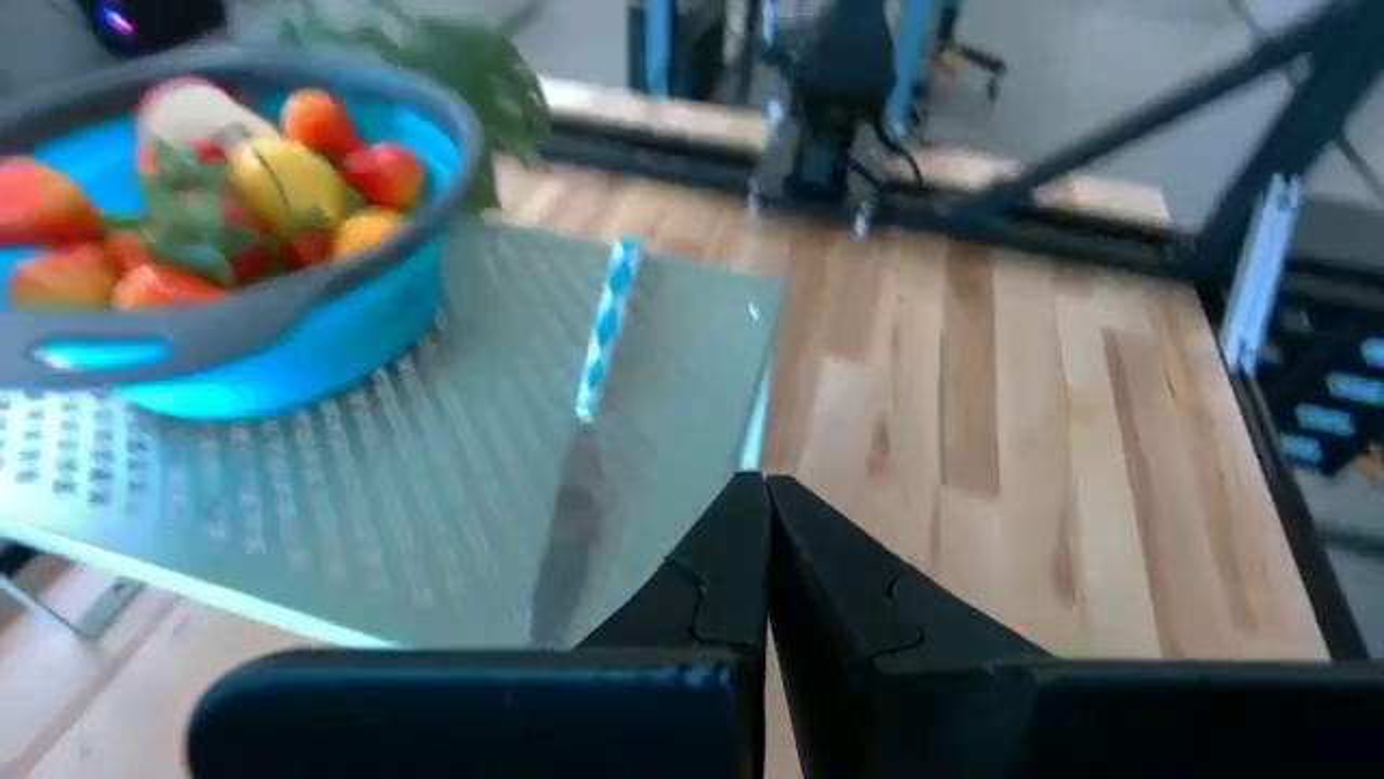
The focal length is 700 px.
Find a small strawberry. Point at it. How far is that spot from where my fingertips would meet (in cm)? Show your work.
Where the fingertips would meet: at (761, 518), depth ≈ 11.0 cm
Small strawberry: at (381, 169), depth ≈ 31.0 cm
Forward = object depth − fingertip depth = 31.0 − 11.0 = 20.0 cm
Right of the fingertips ≈ -15.0 cm
Down from the fingertips ≈ -12.0 cm
Straight-line distance = √(forward² + right² + down²) = √(20.0² + (-15.0)² + (-12.0)²) = 27.7 cm
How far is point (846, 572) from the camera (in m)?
0.07
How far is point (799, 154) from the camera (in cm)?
68.1
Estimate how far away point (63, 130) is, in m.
0.29
